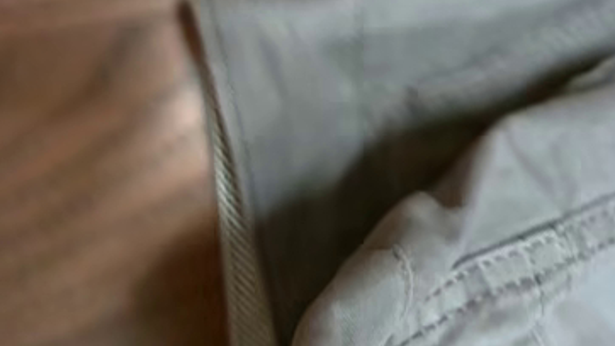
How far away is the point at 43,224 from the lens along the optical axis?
14.4cm

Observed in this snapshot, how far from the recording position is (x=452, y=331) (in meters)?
0.165

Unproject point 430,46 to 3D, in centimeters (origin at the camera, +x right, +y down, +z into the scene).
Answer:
(3.4, -3.4, 15.5)

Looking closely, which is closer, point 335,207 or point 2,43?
point 2,43

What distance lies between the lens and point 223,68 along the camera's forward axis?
14.6 cm

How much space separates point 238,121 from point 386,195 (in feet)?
0.154

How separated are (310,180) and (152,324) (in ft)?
0.203

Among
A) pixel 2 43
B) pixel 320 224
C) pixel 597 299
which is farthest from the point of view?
pixel 597 299

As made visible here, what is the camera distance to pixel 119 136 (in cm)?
14.5

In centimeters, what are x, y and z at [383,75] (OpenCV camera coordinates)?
(2.1, -2.7, 15.5)

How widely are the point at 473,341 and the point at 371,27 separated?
0.324ft

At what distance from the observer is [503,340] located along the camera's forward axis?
6.71 inches

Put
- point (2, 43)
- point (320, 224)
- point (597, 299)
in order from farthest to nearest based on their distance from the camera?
1. point (597, 299)
2. point (320, 224)
3. point (2, 43)

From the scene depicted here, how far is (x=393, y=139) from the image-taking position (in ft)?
0.520

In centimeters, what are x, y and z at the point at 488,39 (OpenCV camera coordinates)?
(5.1, -3.7, 15.8)

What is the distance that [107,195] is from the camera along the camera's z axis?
0.482ft

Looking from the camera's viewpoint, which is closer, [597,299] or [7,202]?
[7,202]

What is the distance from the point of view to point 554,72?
16.4 cm

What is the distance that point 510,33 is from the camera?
0.523ft

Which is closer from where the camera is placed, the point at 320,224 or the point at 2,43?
the point at 2,43

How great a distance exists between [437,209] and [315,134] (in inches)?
1.62

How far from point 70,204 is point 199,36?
0.055 meters

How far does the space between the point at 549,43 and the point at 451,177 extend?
48 millimetres
